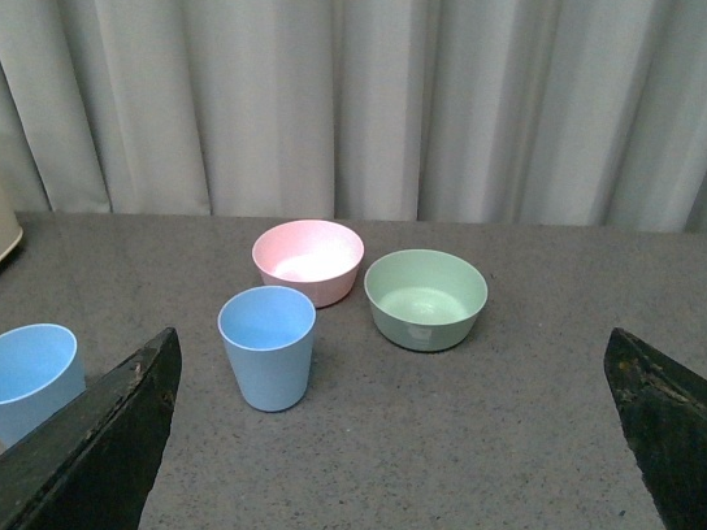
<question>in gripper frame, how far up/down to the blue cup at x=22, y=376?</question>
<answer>down: 8.8 inches</answer>
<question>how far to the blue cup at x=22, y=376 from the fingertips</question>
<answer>15.4 inches</answer>
